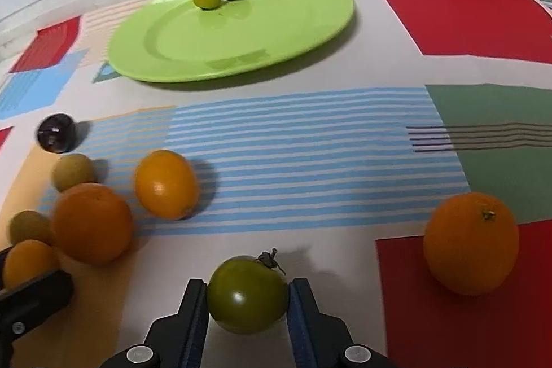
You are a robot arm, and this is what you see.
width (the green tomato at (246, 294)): 1 inch
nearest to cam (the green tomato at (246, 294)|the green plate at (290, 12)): the green tomato
